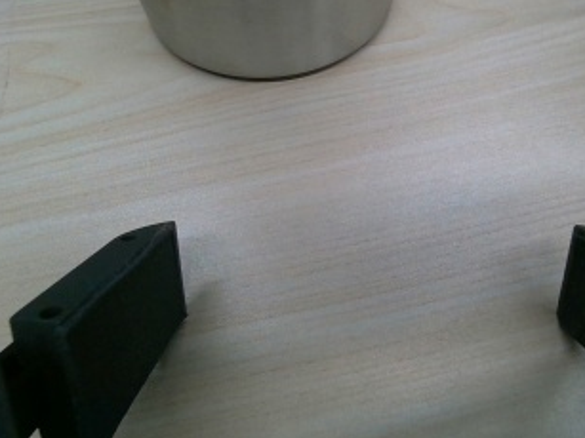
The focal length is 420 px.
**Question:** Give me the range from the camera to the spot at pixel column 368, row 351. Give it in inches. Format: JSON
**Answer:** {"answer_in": 3.6}

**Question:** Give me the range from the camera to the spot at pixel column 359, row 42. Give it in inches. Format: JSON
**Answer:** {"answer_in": 5.1}

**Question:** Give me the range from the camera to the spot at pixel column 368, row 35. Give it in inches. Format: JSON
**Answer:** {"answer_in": 5.2}

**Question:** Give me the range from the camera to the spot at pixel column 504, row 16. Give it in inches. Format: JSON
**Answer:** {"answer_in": 5.4}

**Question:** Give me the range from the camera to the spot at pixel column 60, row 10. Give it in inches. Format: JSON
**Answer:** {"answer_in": 6.2}

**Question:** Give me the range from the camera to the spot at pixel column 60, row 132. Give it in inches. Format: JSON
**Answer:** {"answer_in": 5.1}

